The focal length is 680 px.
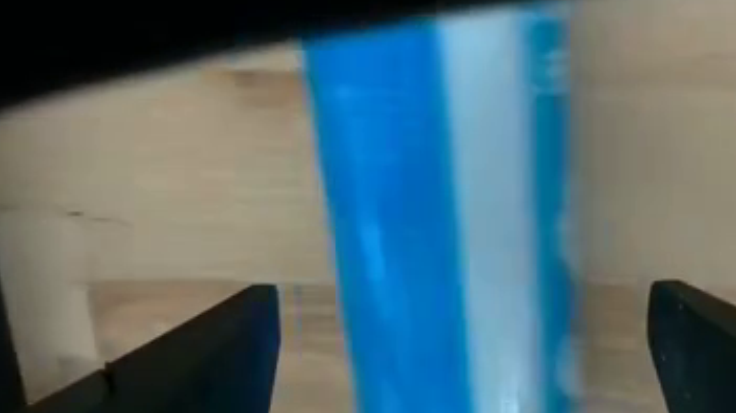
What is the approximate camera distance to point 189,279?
0.677ft

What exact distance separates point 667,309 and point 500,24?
0.052 m

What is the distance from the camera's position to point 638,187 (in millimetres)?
156

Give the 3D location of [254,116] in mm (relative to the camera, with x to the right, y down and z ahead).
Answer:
(-29, -24, 179)

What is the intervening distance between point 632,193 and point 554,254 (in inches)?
1.51

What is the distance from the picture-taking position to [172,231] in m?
0.202

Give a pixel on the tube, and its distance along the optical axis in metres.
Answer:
(435, 237), 0.128 metres

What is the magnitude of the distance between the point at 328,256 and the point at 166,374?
113 mm

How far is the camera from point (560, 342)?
0.448ft

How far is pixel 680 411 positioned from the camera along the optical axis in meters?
0.095

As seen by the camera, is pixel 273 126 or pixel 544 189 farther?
pixel 273 126

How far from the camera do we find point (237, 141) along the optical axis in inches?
7.24

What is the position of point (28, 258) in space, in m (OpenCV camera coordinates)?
(-0.109, 0.017, 0.224)

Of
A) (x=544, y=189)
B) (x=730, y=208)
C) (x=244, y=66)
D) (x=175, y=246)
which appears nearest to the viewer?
(x=544, y=189)

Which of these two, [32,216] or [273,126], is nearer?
[273,126]

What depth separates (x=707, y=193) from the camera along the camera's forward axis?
0.151m

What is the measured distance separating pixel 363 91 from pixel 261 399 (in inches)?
2.26

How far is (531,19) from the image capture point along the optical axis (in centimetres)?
11.3
